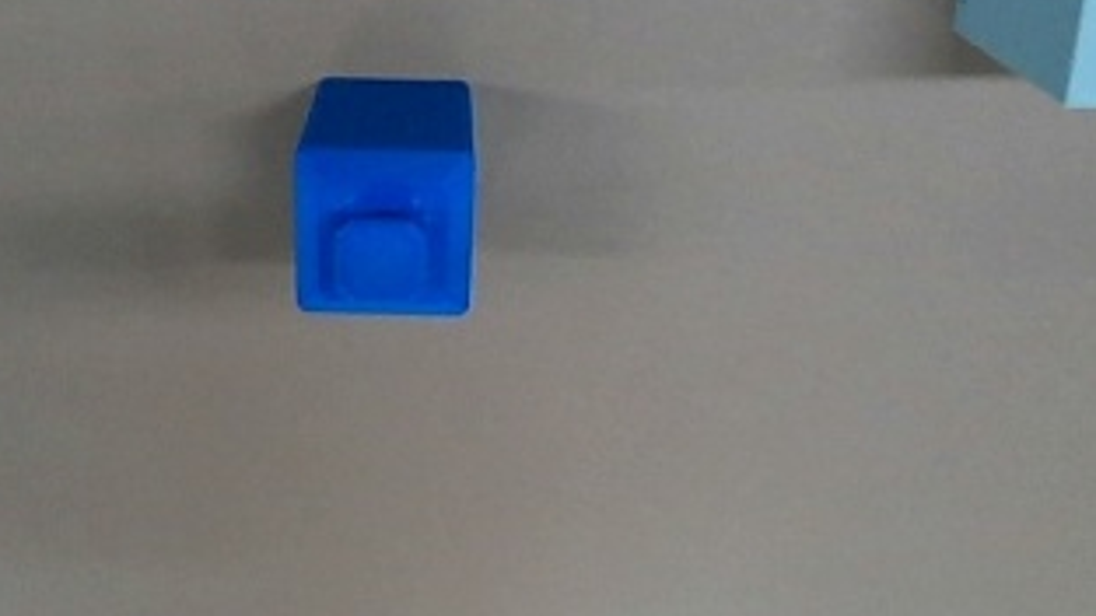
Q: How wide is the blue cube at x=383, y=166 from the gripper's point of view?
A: roughly 0.045 m
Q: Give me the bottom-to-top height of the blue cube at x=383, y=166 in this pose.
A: roughly 0.077 m
